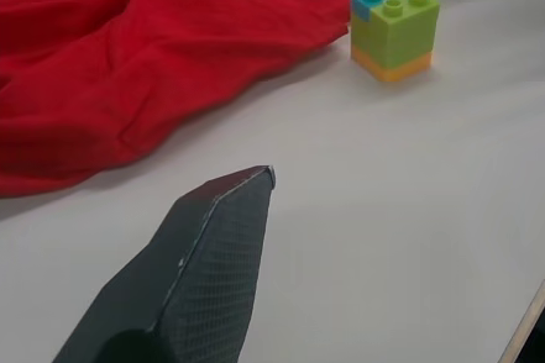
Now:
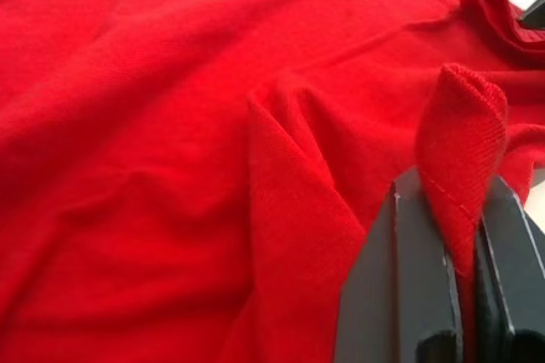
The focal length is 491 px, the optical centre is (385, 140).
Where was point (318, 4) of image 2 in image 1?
out of view
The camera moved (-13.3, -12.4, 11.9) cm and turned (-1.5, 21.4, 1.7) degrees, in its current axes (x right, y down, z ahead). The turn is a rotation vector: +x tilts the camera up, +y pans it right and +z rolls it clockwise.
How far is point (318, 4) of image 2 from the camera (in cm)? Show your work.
Same point in image 1: out of view, so can't triangulate
Estimated depth ≈ 22.4 cm
